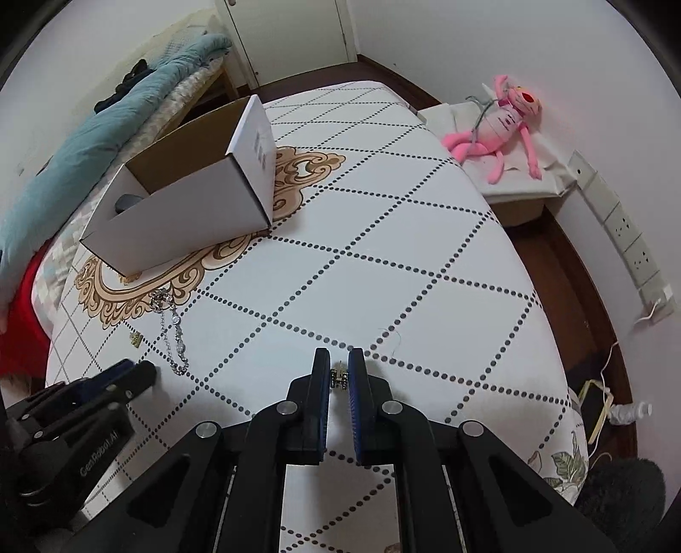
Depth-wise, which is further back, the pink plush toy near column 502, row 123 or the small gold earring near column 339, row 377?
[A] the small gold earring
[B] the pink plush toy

[B]

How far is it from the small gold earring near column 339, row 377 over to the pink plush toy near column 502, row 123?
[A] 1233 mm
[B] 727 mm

[B]

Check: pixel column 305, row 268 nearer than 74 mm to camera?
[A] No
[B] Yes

[A]

